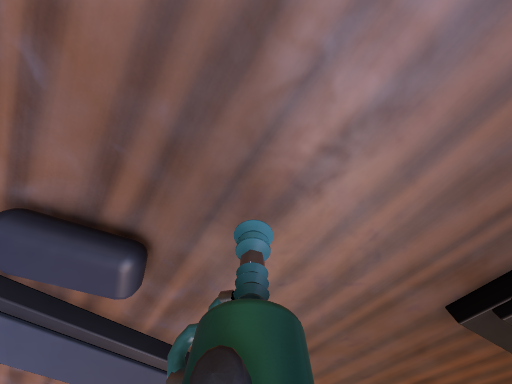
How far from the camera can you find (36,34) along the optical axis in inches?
4.12

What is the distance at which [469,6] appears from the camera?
9.7 cm

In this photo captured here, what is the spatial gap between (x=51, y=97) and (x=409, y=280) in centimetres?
31.8

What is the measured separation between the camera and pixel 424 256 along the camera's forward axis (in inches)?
6.87

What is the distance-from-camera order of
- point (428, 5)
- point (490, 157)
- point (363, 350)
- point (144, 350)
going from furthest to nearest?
point (363, 350)
point (144, 350)
point (490, 157)
point (428, 5)

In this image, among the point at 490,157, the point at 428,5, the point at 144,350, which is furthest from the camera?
the point at 144,350

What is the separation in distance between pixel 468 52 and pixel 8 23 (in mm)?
247

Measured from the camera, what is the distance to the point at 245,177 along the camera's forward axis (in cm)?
14.1

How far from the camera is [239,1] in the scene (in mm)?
97

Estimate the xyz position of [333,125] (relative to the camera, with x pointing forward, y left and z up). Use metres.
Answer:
(0.124, -0.050, 0.043)

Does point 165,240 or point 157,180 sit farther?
point 165,240

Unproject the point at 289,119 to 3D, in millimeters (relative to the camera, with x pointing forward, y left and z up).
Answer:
(123, -21, 46)

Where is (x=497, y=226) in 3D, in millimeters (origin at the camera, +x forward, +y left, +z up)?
(158, -197, -28)

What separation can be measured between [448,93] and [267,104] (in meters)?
0.11

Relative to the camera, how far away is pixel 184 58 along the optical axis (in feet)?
0.36

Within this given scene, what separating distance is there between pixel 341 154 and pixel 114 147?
0.15 metres

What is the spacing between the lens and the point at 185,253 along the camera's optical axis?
177 mm

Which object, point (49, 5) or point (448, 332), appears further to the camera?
point (448, 332)

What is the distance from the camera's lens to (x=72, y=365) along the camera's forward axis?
0.23 meters

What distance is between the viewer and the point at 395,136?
12.7 centimetres

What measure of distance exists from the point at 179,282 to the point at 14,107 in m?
0.18

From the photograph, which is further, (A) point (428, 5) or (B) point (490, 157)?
(B) point (490, 157)

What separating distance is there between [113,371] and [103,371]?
12 millimetres
